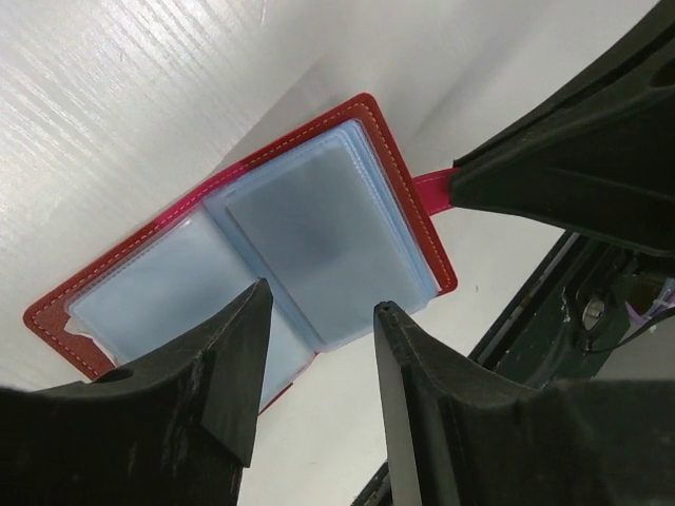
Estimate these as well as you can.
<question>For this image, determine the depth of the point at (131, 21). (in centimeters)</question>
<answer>Approximately 14.4 centimeters.</answer>
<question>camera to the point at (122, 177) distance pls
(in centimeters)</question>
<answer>The depth is 15.4 centimeters.</answer>
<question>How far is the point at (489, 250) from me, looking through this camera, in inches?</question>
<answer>Somewhere near 10.6 inches.</answer>
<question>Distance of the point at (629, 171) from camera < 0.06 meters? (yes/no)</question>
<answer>no</answer>
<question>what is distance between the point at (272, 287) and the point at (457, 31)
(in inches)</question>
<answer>I get 6.5 inches.</answer>
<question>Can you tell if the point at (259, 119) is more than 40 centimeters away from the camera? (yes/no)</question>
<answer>no</answer>
